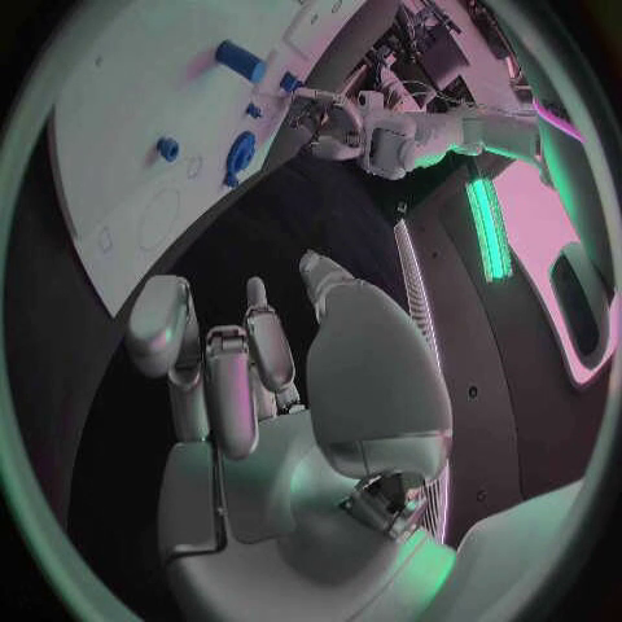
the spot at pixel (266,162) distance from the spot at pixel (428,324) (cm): 169
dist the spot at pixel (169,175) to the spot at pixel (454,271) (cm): 216
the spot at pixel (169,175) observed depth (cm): 12
